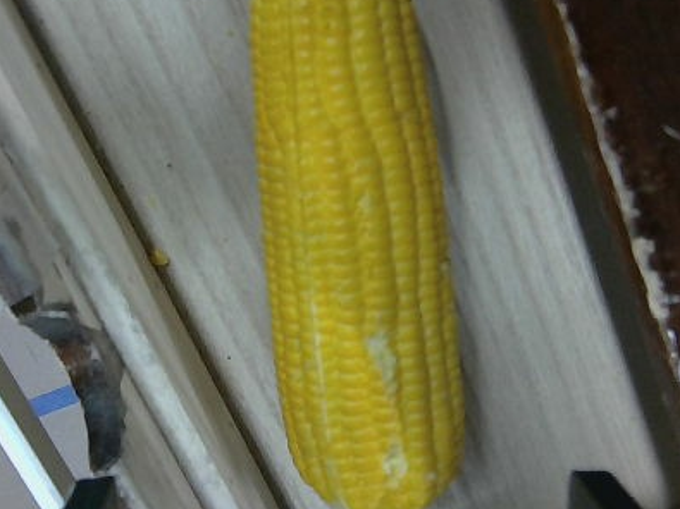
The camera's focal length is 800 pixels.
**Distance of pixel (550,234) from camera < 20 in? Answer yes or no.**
yes

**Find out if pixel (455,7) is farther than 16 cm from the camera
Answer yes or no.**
yes

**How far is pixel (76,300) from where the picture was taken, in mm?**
about 193 mm

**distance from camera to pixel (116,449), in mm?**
about 188 mm

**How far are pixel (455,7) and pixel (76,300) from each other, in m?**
about 0.134 m

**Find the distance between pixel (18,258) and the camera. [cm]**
about 16.7 cm

